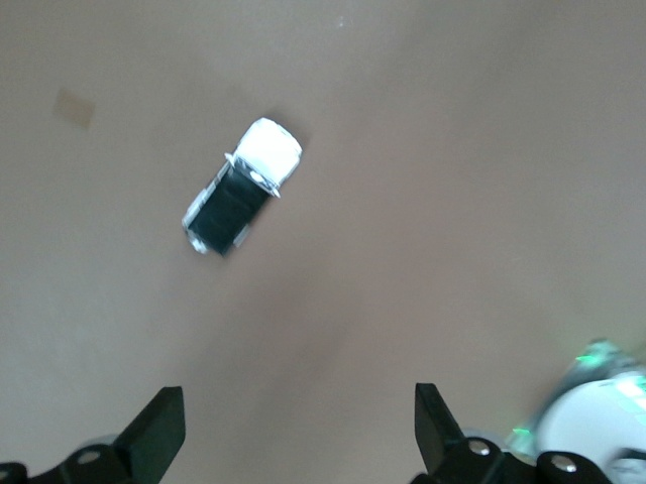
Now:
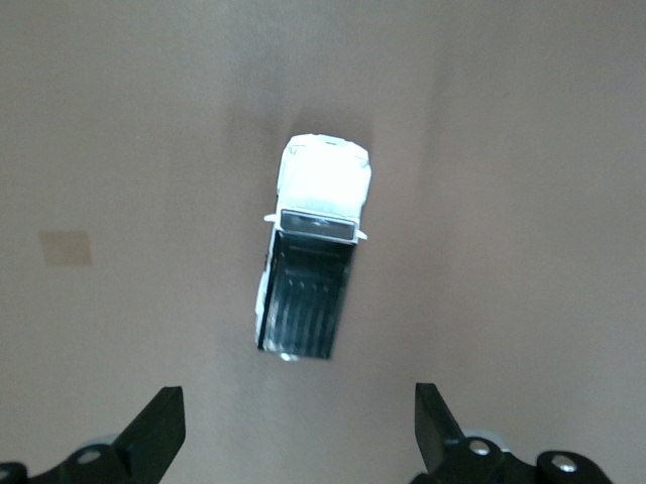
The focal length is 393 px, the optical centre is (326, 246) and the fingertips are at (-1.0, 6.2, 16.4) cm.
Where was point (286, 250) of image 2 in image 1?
[229, 178]
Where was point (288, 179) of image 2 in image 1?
[248, 140]
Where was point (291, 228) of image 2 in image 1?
[238, 168]
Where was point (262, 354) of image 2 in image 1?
[183, 237]
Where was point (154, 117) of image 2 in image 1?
[182, 61]
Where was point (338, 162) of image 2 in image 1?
[282, 144]
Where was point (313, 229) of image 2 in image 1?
[251, 175]
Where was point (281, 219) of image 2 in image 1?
[234, 160]
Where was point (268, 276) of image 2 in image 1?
[212, 191]
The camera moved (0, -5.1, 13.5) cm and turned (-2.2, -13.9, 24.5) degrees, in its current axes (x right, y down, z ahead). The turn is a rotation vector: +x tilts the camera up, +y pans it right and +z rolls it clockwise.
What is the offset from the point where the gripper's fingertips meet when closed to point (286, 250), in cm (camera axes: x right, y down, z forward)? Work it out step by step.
Same point in image 1: (229, 178)
Lens distortion: small
With the camera's turn undone = (229, 178) rotated by (2.2, 13.9, -24.5) degrees = (301, 191)
Parallax in y = 191 - 250 = -59 px
Pixels from centre = 191 - 246 = -55 px
Depth = (focal length * move down - pixels from centre * move ahead) / parallax = (393 * (-5.1) - (-55) * 13.5) / (-59) = (-2004.3 - (-742.5)) / (-59) = -1261.8 / (-59) = 21.4 cm
Right of the camera = (x - centre x) * depth / focal length = (286 - 326) * 21.4 / 393 = -2.2 cm
Down from the camera = (y - centre y) * depth / focal length = (250 - 246) * 21.4 / 393 = 0.2 cm
Offset = (right, down, depth) - fingertips = (-2.2, 0.2, 21.4) - (-1.0, 6.2, 16.4) = (-1.2, -6.0, 5.0) cm
Would closing now pinch that exact spot? no
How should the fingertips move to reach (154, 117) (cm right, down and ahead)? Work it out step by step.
Same point in image 1: (182, 61)
Lens distortion: small
With the camera's turn undone = (182, 61) rotated by (2.2, 13.9, -24.5) degrees = (218, 111)
Parallax in x = 218 - 154 = 64 px
Pixels from centre = 218 - 326 = -108 px
Depth = (focal length * move right - pixels from centre * move ahead) / parallax = (393 * 0 - (-108) * 13.5) / 64 = (0 - (-1458)) / 64 = 1458 / 64 = 22.8 cm
Right of the camera = (x - centre x) * depth / focal length = (154 - 326) * 22.8 / 393 = -10.0 cm
Down from the camera = (y - centre y) * depth / focal length = (117 - 246) * 22.8 / 393 = -7.5 cm
Offset = (right, down, depth) - fingertips = (-10.0, -7.5, 22.8) - (-1.0, 6.2, 16.4) = (-9.0, -13.7, 6.4) cm
Would closing now pinch that exact spot? no
